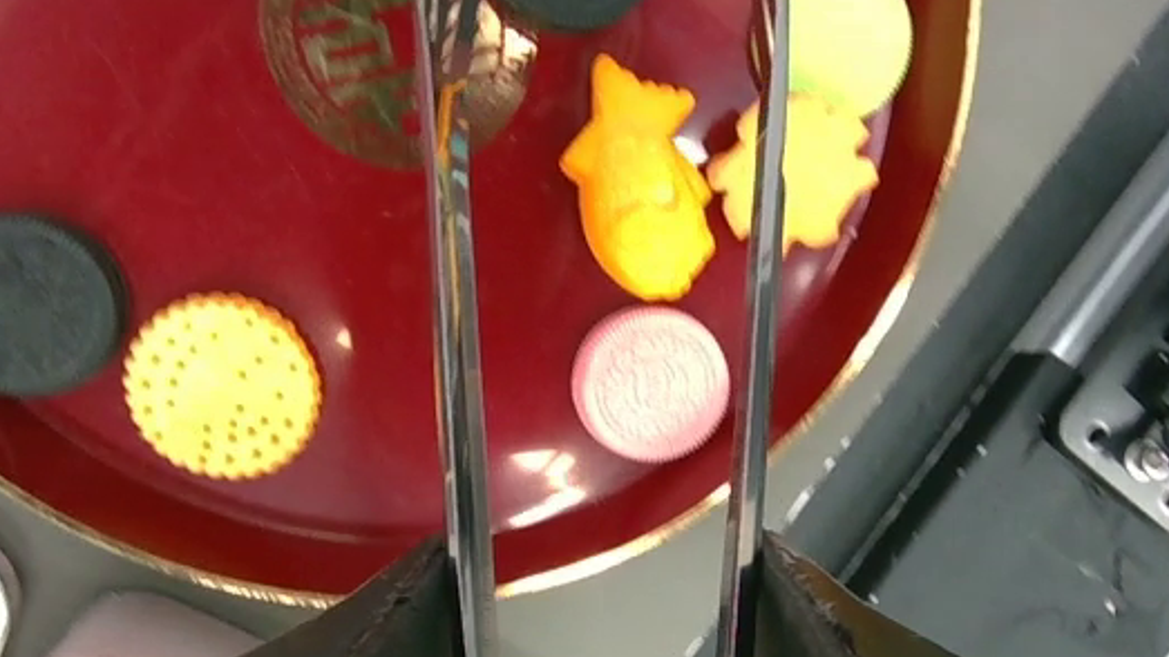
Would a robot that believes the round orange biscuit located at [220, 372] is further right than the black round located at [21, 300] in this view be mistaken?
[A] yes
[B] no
[B]
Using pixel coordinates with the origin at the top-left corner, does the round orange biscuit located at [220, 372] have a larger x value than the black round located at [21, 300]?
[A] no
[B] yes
[B]
